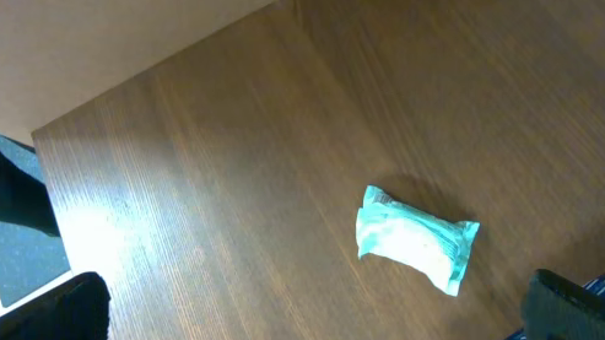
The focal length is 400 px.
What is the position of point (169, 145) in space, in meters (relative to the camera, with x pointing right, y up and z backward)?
(-0.164, 0.031, -0.508)

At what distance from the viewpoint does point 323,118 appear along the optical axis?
0.48m

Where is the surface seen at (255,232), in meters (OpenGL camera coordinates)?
(-0.051, -0.069, -0.454)

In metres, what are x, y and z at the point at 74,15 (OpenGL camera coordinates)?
(-0.240, 0.163, -0.428)

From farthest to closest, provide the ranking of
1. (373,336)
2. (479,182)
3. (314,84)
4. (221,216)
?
(314,84)
(221,216)
(479,182)
(373,336)

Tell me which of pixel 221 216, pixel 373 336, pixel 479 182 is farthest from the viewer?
pixel 221 216

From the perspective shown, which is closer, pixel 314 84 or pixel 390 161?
pixel 390 161

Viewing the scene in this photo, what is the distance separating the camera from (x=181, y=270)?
45.7 centimetres

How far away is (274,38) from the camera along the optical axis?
0.53 m

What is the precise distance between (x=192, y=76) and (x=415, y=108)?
29.2 cm

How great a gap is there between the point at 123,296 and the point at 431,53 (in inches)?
18.63

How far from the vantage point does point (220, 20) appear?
0.53 metres

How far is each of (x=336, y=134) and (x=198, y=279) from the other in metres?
0.23

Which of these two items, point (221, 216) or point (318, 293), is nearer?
point (318, 293)

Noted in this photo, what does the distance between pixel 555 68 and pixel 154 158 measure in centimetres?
50.0

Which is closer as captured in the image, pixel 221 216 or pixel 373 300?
pixel 373 300

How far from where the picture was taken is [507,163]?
426 millimetres

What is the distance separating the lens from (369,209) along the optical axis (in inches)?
16.11

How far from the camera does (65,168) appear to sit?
1.721ft

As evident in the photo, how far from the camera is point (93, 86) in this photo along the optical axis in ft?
1.73

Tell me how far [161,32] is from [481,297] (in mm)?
478

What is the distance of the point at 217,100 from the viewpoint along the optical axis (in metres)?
0.52

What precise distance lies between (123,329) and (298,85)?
43.5cm
